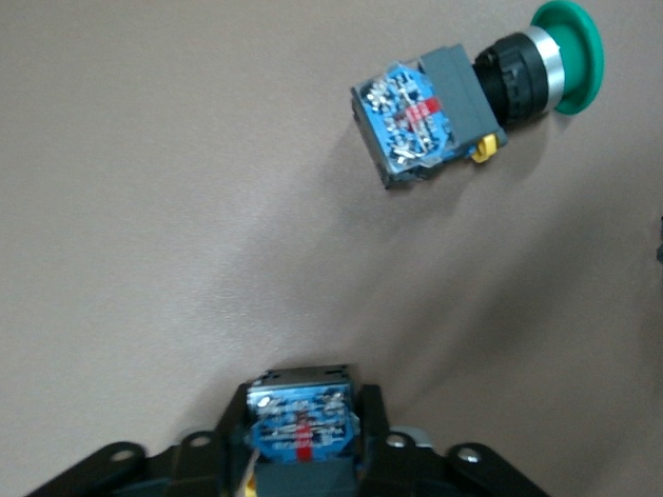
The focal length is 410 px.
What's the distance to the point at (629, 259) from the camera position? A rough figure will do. 16 cm
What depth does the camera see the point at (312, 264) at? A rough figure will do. 16 cm
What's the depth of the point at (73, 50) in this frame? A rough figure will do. 16 cm
